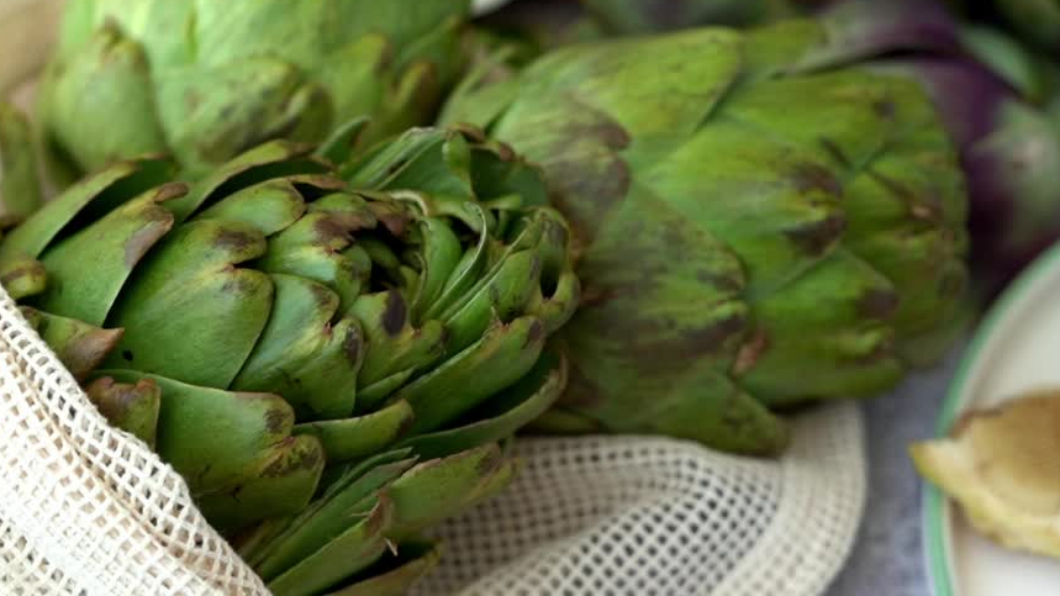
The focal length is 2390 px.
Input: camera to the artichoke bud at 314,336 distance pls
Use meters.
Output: Maybe 0.398 m.
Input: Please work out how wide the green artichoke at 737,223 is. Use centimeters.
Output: My estimate is 8.5 cm.
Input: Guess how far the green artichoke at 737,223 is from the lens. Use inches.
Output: The depth is 17.7 in.
